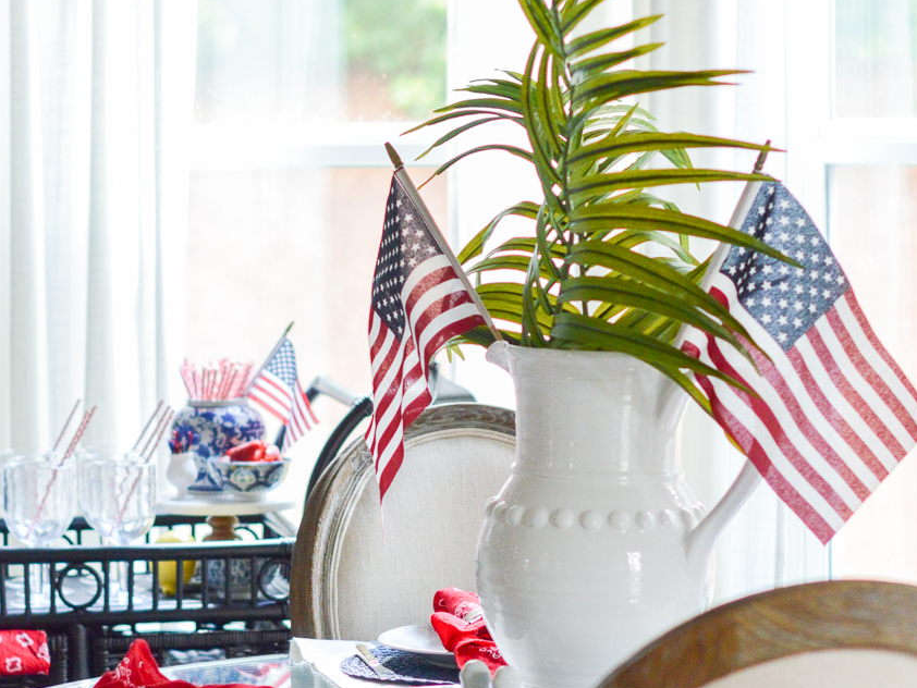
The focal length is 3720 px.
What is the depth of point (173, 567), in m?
4.813
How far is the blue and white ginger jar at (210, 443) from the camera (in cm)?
509.1
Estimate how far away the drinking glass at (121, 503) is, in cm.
473.4
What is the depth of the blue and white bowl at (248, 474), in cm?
501.8
